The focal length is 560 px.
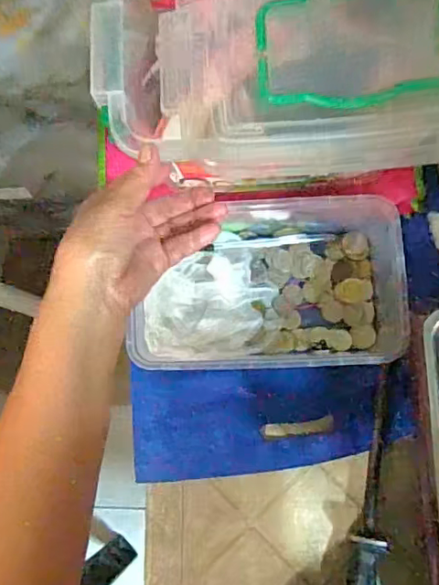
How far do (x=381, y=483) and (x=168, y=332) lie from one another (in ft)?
0.853

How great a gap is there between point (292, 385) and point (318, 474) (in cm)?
9.3

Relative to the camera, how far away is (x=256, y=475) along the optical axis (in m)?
0.572

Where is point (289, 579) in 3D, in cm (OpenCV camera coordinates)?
(6.9, 28.3, 54.4)

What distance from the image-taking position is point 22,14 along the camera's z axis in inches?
22.72

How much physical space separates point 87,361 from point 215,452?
270 millimetres

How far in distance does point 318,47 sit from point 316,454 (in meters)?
0.392

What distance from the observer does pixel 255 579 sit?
0.549 meters

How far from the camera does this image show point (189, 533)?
0.564 metres

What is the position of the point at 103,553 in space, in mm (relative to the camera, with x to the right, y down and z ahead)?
(-242, 547, 1150)

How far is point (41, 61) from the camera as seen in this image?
25.73 inches

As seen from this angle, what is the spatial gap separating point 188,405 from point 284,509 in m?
0.142

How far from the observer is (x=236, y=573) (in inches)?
21.75

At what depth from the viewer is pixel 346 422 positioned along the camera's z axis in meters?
0.567

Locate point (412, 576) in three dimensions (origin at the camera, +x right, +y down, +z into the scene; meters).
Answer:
(0.181, 0.267, 0.522)

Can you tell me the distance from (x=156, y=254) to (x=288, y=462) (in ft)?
0.933

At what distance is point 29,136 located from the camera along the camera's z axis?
2.831ft

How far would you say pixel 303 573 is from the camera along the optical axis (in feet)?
1.786
